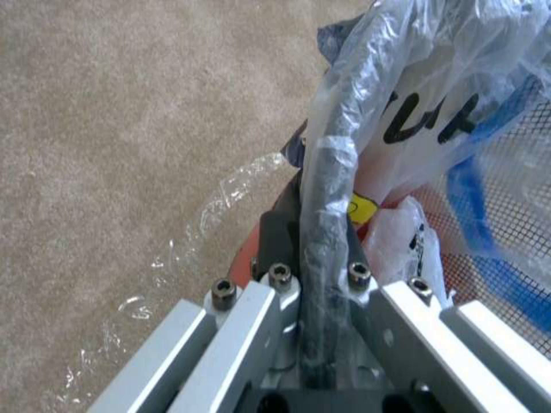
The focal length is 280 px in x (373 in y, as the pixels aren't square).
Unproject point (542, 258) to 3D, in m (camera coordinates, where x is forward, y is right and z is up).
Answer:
(0.180, 0.173, -0.026)

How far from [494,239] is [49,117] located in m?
0.576

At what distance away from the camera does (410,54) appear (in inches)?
4.77

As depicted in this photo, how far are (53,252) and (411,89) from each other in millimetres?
445

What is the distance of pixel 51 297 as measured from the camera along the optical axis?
355 millimetres

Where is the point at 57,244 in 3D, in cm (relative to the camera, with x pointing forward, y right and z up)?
(37.9, -29.6, -4.0)

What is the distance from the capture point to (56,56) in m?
0.474

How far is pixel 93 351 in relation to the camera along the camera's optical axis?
1.149 ft

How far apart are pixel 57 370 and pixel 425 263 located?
0.408m

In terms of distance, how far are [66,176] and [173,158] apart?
153mm

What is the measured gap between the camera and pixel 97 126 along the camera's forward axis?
1.498 feet

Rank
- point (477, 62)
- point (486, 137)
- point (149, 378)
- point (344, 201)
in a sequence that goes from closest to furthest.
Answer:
1. point (149, 378)
2. point (344, 201)
3. point (477, 62)
4. point (486, 137)

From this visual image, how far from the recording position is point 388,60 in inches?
4.32

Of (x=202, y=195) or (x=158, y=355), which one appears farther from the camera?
(x=202, y=195)

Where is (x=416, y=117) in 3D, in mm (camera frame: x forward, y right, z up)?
(145, 74, 34)

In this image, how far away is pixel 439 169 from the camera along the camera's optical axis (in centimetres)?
18.9

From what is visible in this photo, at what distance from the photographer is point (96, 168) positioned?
0.432m

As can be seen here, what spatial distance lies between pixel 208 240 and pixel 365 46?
1.260ft

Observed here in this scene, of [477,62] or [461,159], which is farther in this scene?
[461,159]

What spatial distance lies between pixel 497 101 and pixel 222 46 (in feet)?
1.853

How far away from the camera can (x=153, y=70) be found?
532mm

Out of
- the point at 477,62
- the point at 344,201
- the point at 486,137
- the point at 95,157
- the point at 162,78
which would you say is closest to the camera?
the point at 344,201

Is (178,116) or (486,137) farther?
(178,116)
